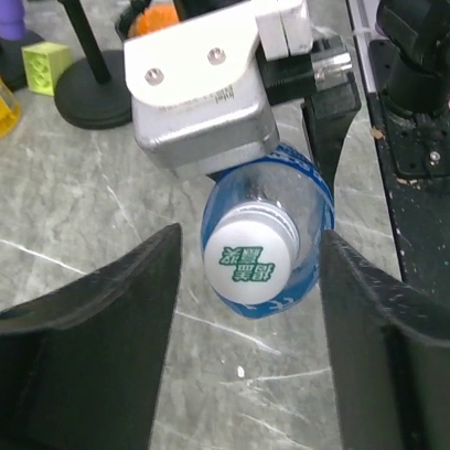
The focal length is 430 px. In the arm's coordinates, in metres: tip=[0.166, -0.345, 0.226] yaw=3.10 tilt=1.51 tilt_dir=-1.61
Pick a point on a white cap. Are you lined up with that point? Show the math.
White cap: at (250, 254)
Spot straight below the gripper: (250, 239)
Gap right in the picture: about 0.001 m
Gap up in the picture: about -0.009 m
Picture right, in the arm's axes = (cos(yaw), sin(yaw)) = (cos(3.10), sin(3.10)) = (-0.999, 0.042)
Picture up, in the arm's axes = (-sin(yaw), cos(yaw)) = (-0.042, -0.999)
Move = gap right * picture right + gap up * picture up = 0.001 * (-0.999, 0.042) + (-0.009) * (-0.042, -0.999) = (-0.001, 0.009) m
Goal = tip + move = (0.166, -0.345) + (-0.001, 0.009) = (0.165, -0.336) m
Length of the move = sqrt((-0.001)^2 + 0.009^2) = 0.009 m
Lined up (within 0.02 m)? 0.009 < 0.02, so yes
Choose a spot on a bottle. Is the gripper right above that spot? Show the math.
Bottle: at (267, 215)
Spot straight below the gripper: (250, 239)
Gap right in the picture: about 0.006 m
Gap up in the picture: about 0.004 m
Picture right, in the arm's axes = (cos(yaw), sin(yaw)) = (cos(3.10), sin(3.10)) = (-0.999, 0.042)
Picture up, in the arm's axes = (-sin(yaw), cos(yaw)) = (-0.042, -0.999)
Move = gap right * picture right + gap up * picture up = 0.006 * (-0.999, 0.042) + 0.004 * (-0.042, -0.999) = (-0.006, -0.004) m
Goal = tip + move = (0.166, -0.345) + (-0.006, -0.004) = (0.160, -0.349) m
Length of the move = sqrt((-0.006)^2 + (-0.004)^2) = 0.007 m
Lined up (within 0.02 m)? 0.007 < 0.02, so yes
